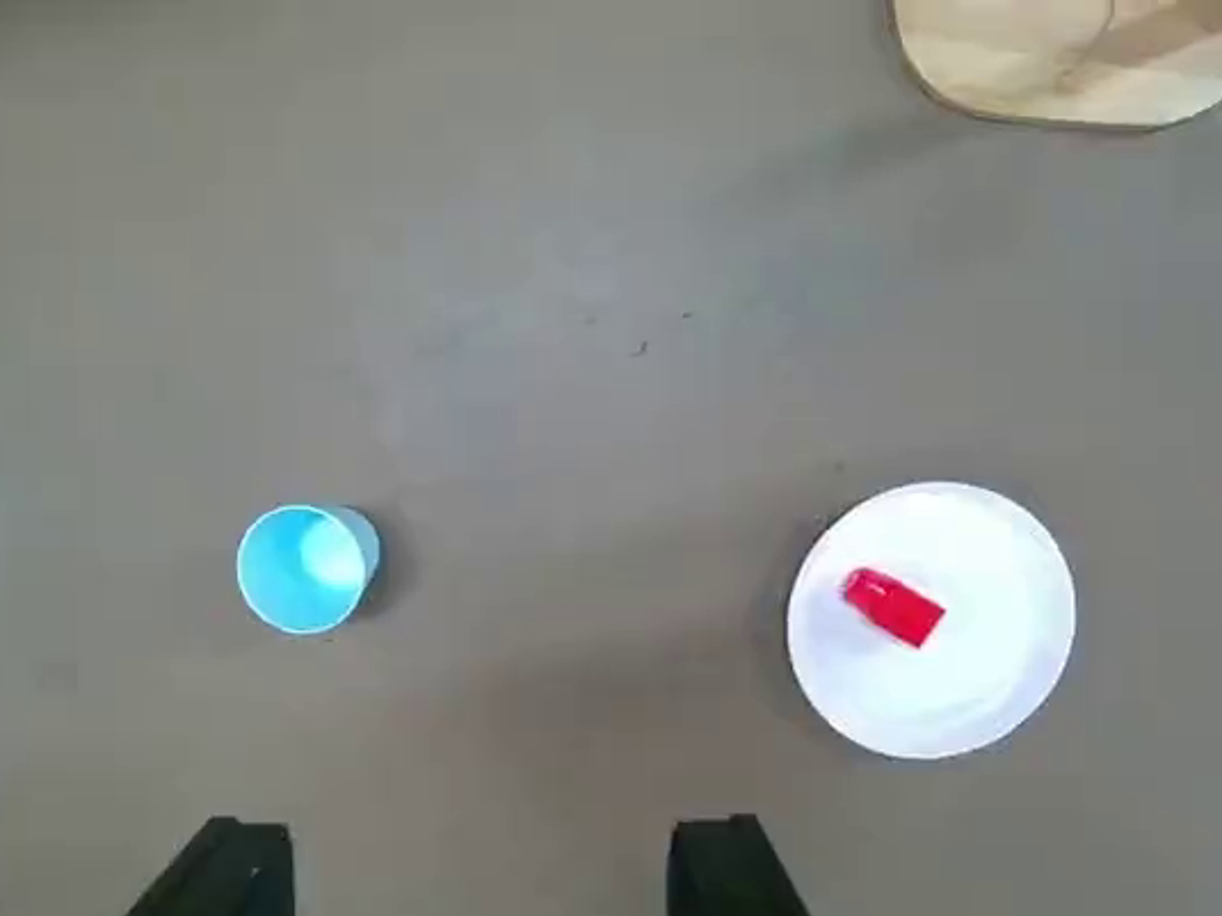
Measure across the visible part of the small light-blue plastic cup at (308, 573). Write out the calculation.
Real size ~ 8.2 cm
Opposite edges: (308, 505), (308, 633)
Apparent size = 633 - 505 = 128 px
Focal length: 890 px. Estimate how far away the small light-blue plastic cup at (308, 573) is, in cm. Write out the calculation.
Distance from the camera = focal length * real size / apparent size = 890 * 8.2 / 128 = 57.0 cm
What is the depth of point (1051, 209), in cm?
54.1
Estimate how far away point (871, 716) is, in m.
0.590
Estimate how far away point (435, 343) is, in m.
0.573
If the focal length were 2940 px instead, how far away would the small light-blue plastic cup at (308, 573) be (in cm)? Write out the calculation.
Distance from the camera = focal length * real size / apparent size = 2940 * 8.2 / 128 = 188.3 cm
